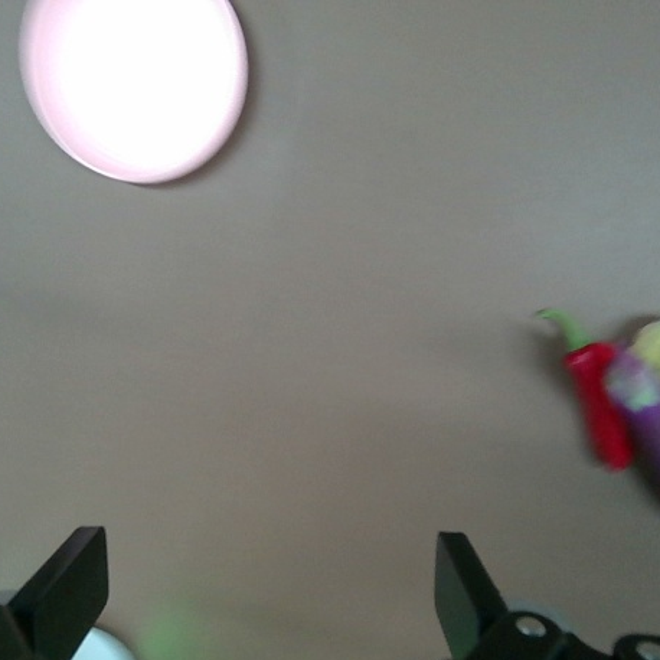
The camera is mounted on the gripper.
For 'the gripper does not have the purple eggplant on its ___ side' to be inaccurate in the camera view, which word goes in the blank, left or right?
right
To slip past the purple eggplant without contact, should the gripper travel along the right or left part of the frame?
left
